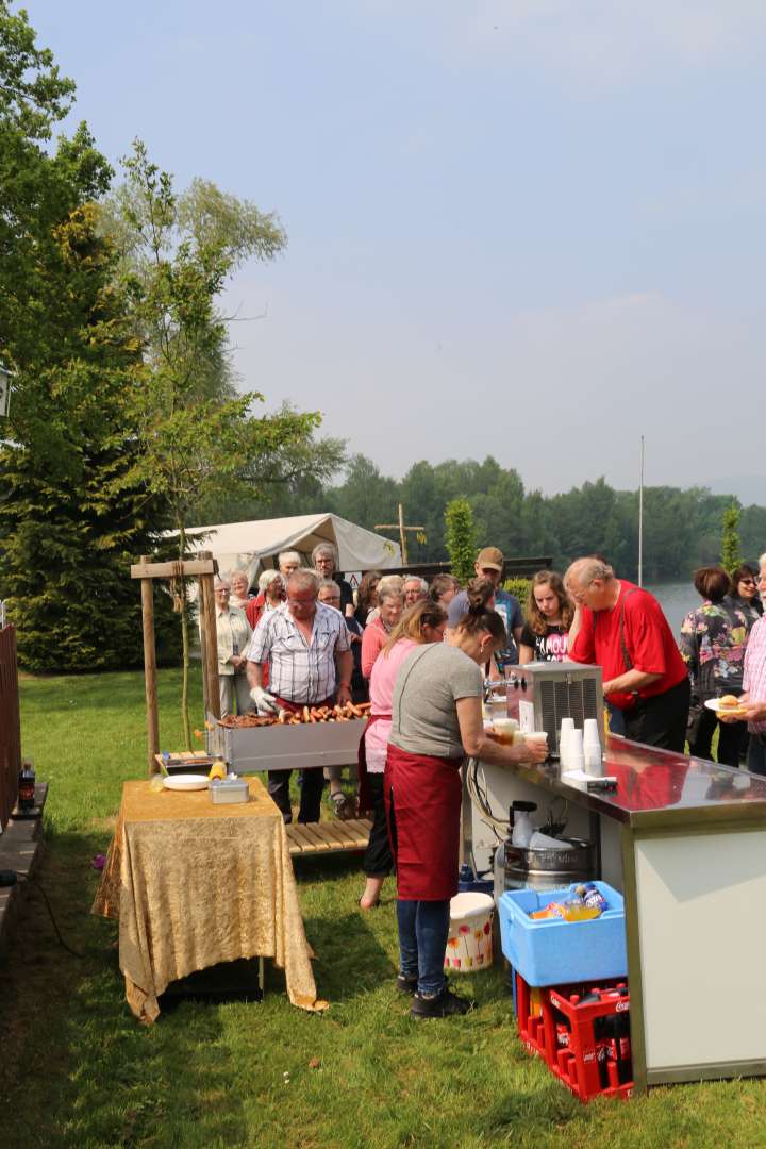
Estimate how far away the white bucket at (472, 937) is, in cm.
564.1
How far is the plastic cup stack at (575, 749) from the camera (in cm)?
501.6
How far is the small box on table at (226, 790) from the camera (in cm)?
538.3
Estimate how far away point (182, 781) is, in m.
5.715
